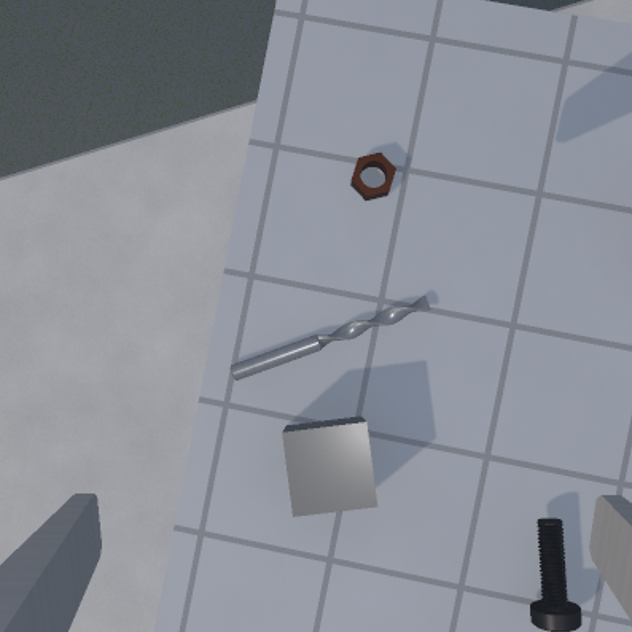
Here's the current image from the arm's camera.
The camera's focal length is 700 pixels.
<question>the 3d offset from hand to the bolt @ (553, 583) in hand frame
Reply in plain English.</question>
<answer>Move 92 mm right, 97 mm down and 120 mm forward.</answer>
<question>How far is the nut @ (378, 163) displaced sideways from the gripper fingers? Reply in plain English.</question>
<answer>Roughly 24 mm right.</answer>
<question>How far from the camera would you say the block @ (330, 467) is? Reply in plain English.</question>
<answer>259 mm from the camera.</answer>
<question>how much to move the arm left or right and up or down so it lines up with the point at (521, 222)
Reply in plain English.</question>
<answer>About 83 mm right and 36 mm up.</answer>
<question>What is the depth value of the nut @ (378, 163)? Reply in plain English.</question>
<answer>I'd estimate 283 mm.</answer>
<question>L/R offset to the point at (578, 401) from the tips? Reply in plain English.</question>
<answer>Approximately 106 mm right.</answer>
